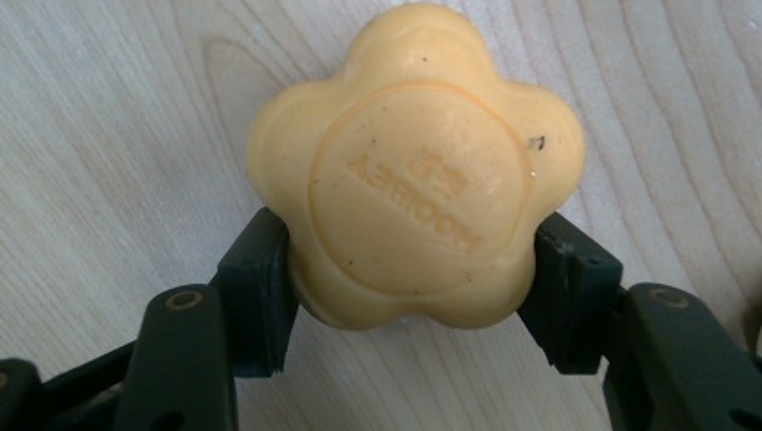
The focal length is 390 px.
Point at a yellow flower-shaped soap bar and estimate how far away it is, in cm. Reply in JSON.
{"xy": [416, 155], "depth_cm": 6.8}
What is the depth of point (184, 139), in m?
0.100
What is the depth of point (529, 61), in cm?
9.6
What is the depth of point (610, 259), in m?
0.070
